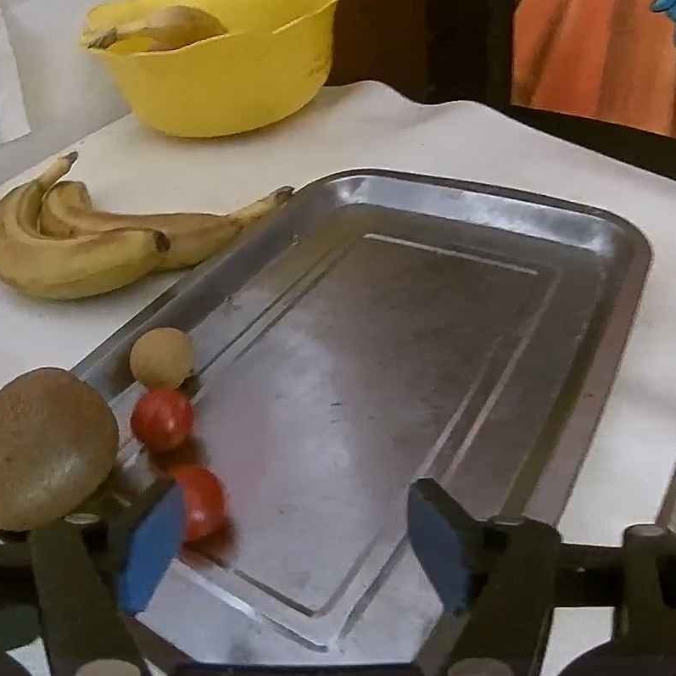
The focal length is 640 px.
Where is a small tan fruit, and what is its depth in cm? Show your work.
Position in the image: (163, 354)
Edges: (130, 358), (193, 358)
Span in the image = 193 - 130 = 63 px
Actual span ~ 2.7 cm
Distance from the camera = focal length * actual span / span in the image = 640 * 2.7 / 63 = 27.4 cm
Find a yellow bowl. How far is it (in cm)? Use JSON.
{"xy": [248, 79], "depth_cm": 41.4}
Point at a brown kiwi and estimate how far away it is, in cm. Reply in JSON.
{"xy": [41, 446], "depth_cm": 20.3}
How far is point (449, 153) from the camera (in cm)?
42.1
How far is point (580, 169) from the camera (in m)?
0.40
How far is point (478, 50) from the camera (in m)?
0.68
